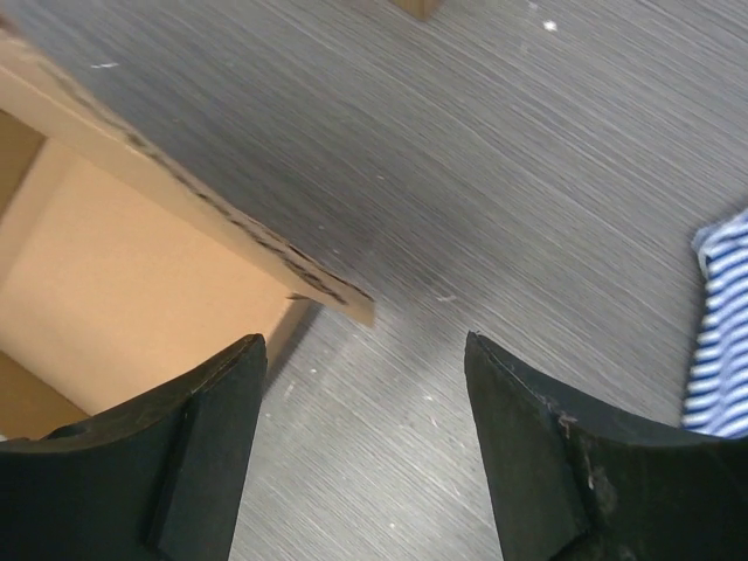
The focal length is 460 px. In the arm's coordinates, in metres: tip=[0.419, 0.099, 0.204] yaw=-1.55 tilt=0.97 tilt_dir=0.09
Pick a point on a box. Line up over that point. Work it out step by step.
Box: pixel (133, 274)
Where the gripper would land: (393, 334)
Error right in the image ≈ -0.210 m
Error up in the image ≈ 0.048 m
Image right, in the arm's axes = (cos(yaw), sin(yaw)) = (cos(-1.55), sin(-1.55)) = (0.021, -1.000)
Image up, in the arm's axes = (-sin(yaw), cos(yaw)) = (1.000, 0.021)
Move = error right * image right + error up * image up = -0.210 * (0.021, -1.000) + 0.048 * (1.000, 0.021) = (0.044, 0.211) m
Goal = tip + move = (0.419, 0.099) + (0.044, 0.211) = (0.463, 0.310) m
Length of the move = sqrt(0.044^2 + 0.211^2) = 0.216 m
Lined up before the move (within 0.02 m)? 0.216 >= 0.02, so no
